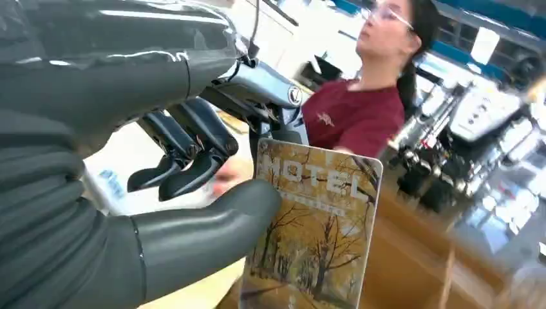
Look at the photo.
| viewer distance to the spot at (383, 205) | 24.6 centimeters |
